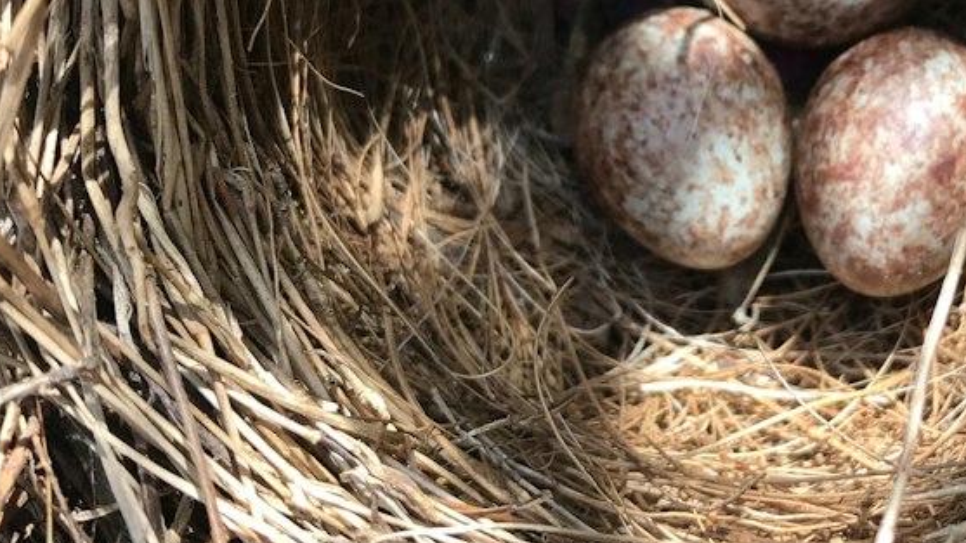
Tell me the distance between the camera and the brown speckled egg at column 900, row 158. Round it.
17 cm
